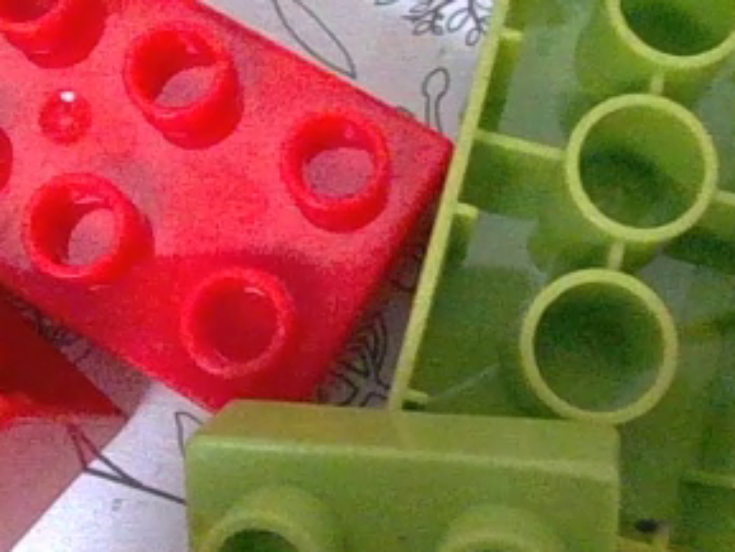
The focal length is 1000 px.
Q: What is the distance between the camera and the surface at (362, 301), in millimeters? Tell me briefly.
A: The z-distance from the camera to the surface at (362, 301) is 86 millimeters.
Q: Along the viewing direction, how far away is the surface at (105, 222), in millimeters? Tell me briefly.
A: Seen from the camera, the surface at (105, 222) lies at a depth of 90 millimeters.
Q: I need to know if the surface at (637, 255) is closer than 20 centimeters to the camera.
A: Yes.
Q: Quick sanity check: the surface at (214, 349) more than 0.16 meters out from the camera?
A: No.
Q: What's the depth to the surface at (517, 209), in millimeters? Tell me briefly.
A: Seen from the camera, the surface at (517, 209) lies at a depth of 101 millimeters.
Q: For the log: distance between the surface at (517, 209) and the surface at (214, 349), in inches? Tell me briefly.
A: The surface at (517, 209) and the surface at (214, 349) are 1.4 inches apart.
